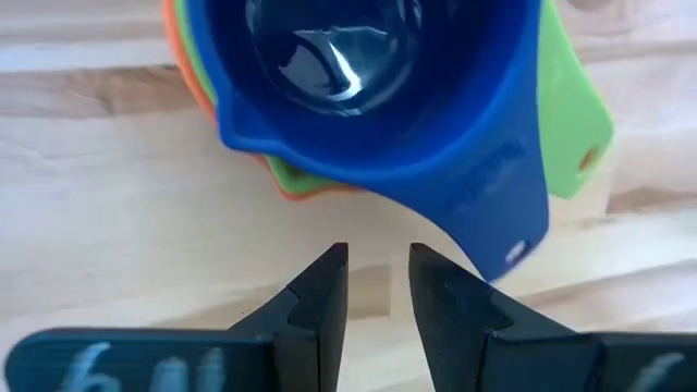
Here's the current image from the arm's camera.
If this photo were turned upside down, would the green cup at (567, 109) show up to the left or right of the dark blue cup at (370, 88)?
Left
Is the list [the dark blue cup at (370, 88), the green cup at (567, 109)] already sorted by image x from smallest to largest, with x growing rightward?
Yes
